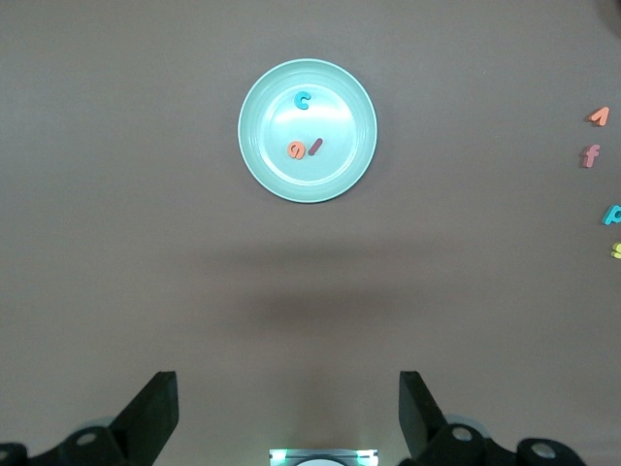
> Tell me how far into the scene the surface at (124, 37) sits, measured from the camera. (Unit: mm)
Roughly 534 mm.
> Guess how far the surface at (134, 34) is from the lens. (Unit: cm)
About 53.3 cm.
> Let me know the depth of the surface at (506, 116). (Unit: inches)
That's 21.4 in.
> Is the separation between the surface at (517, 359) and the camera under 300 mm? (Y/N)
N
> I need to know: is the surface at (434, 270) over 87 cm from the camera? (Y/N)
N
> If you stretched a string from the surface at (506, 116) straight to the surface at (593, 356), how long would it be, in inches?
Estimated: 16.6 in.
